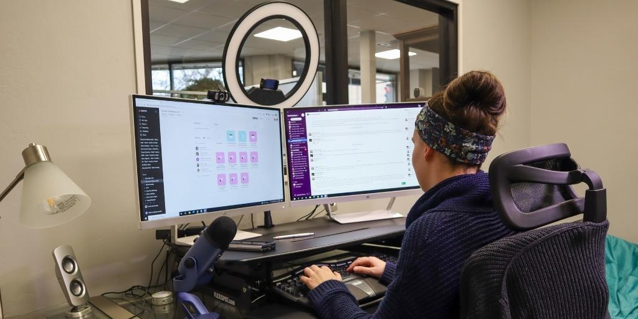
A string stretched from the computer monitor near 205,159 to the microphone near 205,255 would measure 0.52 m.
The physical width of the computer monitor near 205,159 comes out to 0.47 m.
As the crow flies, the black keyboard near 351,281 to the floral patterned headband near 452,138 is 0.57 m.
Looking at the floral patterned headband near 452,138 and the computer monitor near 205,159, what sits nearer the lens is the floral patterned headband.
